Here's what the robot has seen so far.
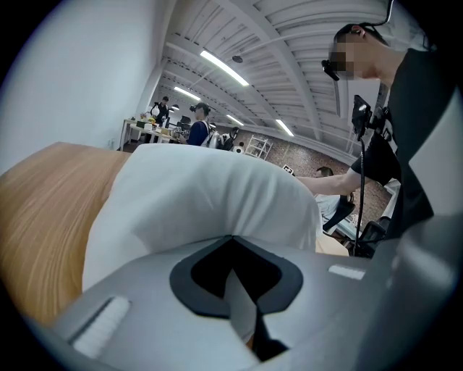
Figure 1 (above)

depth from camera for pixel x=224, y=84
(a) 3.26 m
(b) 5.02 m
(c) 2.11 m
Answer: (a) 3.26 m
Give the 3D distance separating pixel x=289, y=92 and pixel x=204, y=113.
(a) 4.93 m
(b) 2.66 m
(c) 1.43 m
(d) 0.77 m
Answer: (b) 2.66 m
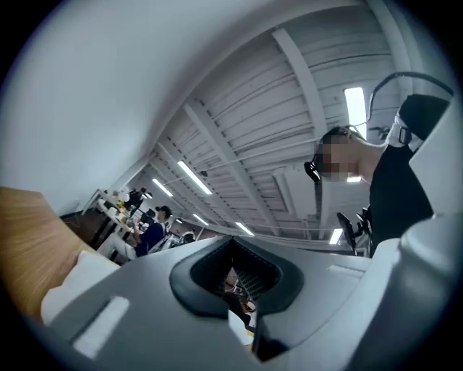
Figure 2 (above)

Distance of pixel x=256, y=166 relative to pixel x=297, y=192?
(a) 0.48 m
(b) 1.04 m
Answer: (b) 1.04 m
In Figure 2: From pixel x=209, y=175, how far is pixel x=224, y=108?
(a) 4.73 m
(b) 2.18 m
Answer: (b) 2.18 m
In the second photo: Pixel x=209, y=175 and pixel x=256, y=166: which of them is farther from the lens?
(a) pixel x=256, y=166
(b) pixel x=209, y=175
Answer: (b) pixel x=209, y=175
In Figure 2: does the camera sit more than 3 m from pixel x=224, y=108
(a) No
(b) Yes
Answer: (a) No
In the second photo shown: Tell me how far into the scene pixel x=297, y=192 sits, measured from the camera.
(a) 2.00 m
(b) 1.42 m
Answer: (a) 2.00 m
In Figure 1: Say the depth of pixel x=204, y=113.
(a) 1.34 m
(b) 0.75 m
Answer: (a) 1.34 m
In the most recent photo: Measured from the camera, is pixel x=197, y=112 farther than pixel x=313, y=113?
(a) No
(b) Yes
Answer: (b) Yes
